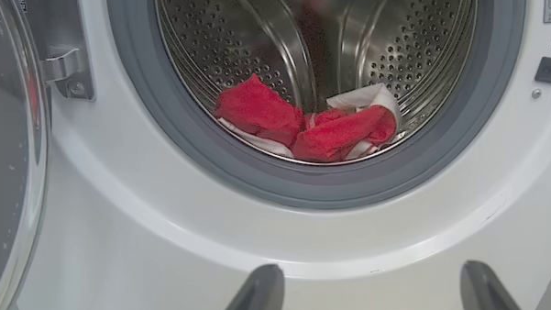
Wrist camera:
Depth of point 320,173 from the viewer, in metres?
approximately 0.477 metres
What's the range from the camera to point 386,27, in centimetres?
approximately 67.5 centimetres
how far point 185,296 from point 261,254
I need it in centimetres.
approximately 9.5 centimetres
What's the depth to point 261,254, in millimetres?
approximately 487 millimetres
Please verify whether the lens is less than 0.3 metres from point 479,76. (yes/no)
no
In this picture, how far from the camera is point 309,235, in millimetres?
approximately 475 millimetres
